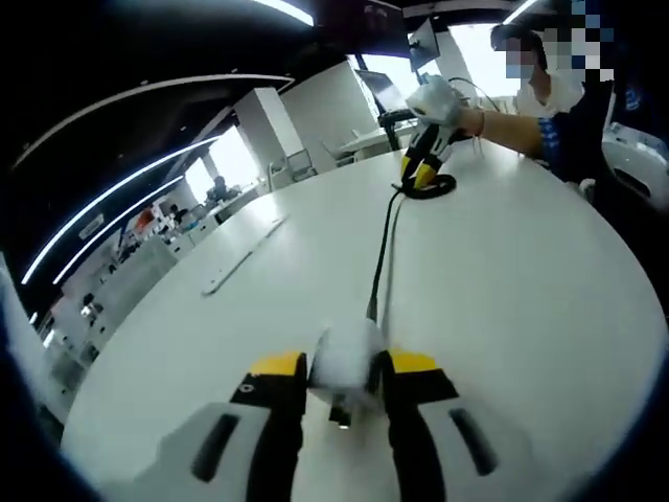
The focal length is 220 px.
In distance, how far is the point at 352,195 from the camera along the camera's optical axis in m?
0.48

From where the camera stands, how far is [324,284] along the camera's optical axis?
236mm

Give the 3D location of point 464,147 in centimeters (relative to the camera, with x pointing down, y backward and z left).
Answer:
(-28.5, -49.7, -34.8)

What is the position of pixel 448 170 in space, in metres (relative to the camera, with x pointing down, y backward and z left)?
(-0.158, -0.383, -0.218)

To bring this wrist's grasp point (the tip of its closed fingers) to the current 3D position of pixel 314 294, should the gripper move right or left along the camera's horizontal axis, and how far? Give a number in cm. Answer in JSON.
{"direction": "left", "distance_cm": 2.5}

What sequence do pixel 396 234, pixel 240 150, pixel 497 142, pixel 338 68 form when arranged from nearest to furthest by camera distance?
1. pixel 396 234
2. pixel 497 142
3. pixel 338 68
4. pixel 240 150

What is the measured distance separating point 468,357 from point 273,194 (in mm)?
1099

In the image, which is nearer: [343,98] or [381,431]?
[381,431]

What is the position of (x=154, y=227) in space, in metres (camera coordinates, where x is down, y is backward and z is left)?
(-0.599, -4.262, 4.895)

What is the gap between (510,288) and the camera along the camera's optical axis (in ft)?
0.43

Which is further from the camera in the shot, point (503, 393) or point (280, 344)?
point (280, 344)

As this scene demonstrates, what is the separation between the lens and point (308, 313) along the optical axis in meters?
0.21

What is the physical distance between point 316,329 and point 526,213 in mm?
261

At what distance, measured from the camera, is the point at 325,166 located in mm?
4896

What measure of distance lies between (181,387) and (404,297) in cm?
26.4

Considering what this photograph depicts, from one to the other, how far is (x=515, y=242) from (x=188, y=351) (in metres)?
0.40

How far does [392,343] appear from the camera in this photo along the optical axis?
0.14m

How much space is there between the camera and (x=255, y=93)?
330.0 cm

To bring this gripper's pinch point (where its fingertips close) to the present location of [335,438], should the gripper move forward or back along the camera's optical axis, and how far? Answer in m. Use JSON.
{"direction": "back", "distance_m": 0.029}

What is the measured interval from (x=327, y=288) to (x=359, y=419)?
0.14 meters

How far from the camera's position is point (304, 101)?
14.135 ft

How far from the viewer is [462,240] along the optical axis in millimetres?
203

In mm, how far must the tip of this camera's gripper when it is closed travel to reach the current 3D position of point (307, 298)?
109

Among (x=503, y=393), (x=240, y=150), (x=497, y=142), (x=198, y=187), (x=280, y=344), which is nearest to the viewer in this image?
(x=503, y=393)

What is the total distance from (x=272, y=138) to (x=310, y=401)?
4.50m

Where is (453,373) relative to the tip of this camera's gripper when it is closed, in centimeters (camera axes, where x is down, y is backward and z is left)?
(2.3, 2.0, -7.0)
